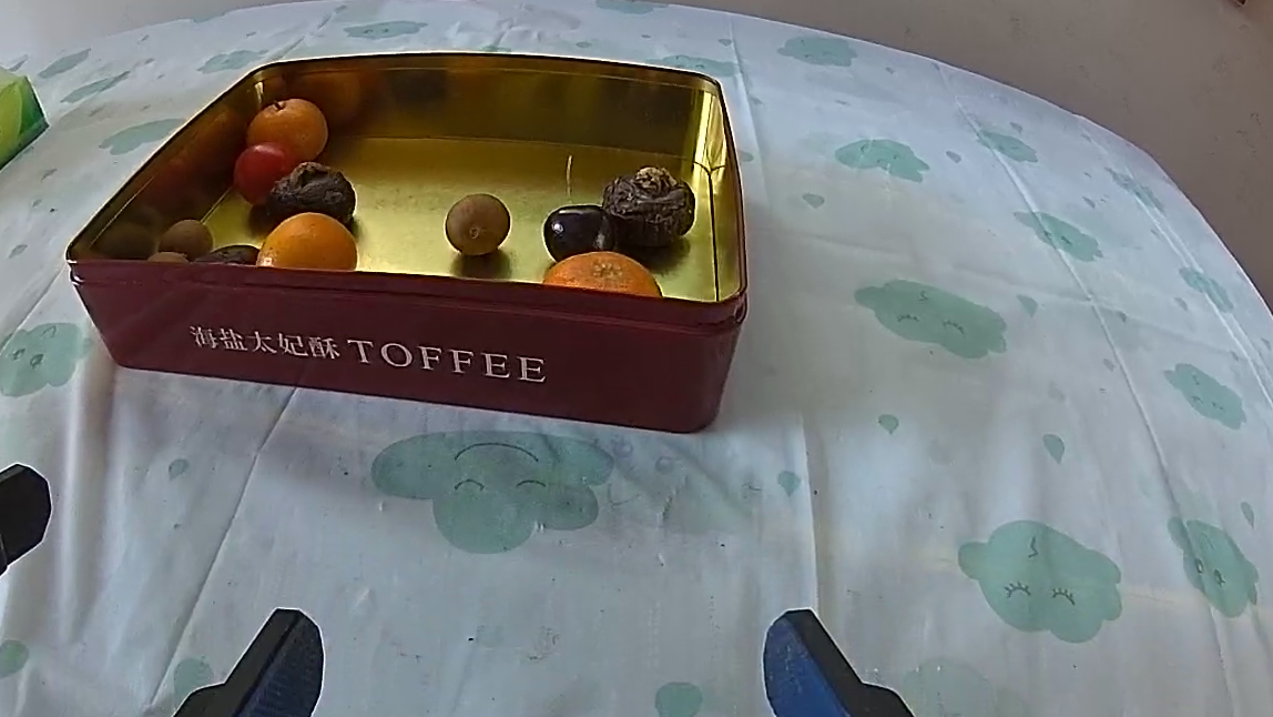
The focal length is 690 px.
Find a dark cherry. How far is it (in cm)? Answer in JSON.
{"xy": [574, 226], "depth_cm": 24.7}
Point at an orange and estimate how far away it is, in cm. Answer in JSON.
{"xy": [309, 242], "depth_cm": 22.4}
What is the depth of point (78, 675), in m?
0.15
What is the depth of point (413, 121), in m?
0.32
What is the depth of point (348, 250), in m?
0.23
